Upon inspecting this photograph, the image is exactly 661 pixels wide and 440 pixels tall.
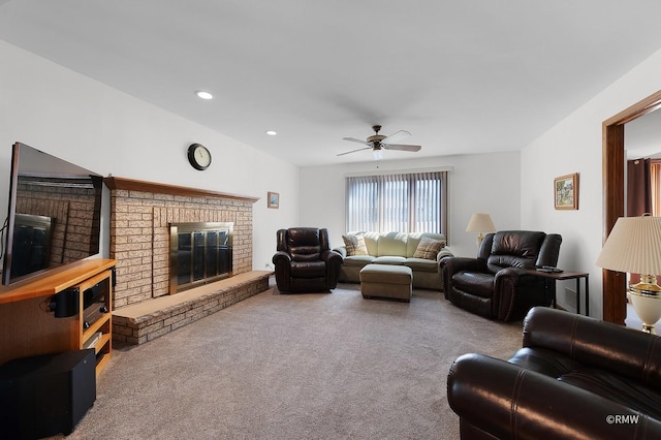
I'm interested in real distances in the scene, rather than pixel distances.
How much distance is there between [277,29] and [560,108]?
3297 mm

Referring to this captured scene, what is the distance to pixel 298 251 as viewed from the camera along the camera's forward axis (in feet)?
15.6

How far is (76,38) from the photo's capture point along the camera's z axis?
6.63ft

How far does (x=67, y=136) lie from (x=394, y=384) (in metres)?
3.36

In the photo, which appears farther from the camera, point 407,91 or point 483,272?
point 483,272

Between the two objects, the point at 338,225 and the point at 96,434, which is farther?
the point at 338,225

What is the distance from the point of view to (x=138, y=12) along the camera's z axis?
1.75m

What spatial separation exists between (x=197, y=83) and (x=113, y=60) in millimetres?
639

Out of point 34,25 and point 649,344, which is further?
point 34,25

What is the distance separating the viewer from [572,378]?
4.16ft

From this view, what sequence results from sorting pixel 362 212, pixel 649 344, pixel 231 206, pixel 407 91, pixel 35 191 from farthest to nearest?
1. pixel 362 212
2. pixel 231 206
3. pixel 407 91
4. pixel 35 191
5. pixel 649 344

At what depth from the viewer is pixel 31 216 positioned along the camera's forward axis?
1.59 meters

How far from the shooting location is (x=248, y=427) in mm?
1529

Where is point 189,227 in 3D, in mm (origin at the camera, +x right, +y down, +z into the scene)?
(-1809, 99, 3564)

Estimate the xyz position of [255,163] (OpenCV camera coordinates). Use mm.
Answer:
(-1373, -1032, 5094)

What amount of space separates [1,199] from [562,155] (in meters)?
5.67

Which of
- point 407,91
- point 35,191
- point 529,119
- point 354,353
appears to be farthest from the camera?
point 529,119

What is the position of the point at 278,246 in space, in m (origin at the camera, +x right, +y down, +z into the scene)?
(-0.88, 0.44, 4.66)

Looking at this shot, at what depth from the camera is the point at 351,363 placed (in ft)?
7.25

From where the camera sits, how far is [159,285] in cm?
316

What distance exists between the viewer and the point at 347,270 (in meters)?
5.12

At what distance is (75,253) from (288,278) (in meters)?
2.61

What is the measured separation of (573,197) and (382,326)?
2.73 m
